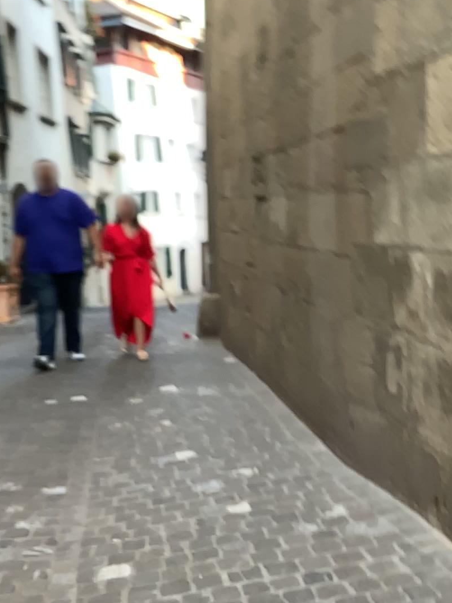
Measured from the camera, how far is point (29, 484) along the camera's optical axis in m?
4.33

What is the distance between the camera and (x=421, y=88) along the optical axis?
339 centimetres

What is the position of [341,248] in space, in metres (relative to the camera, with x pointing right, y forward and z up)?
(0.54, 4.23, 0.25)

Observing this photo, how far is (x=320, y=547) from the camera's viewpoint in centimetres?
330

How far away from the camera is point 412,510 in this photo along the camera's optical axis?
3611 millimetres

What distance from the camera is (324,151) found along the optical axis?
14.5 ft

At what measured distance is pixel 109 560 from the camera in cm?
335

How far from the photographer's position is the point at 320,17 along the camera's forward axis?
4403 mm

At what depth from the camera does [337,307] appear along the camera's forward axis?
437cm

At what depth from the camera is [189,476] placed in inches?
171
